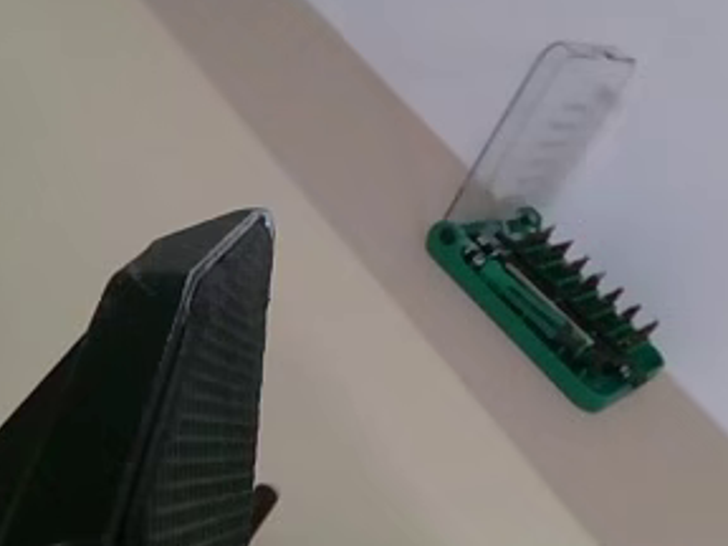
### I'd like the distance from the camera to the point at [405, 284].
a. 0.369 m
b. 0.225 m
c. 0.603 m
c

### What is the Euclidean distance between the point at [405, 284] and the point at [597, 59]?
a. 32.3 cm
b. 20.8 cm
b

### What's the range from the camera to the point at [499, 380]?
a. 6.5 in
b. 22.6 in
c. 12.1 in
b

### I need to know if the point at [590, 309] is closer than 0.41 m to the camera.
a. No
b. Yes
a

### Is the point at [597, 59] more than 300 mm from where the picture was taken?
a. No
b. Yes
b

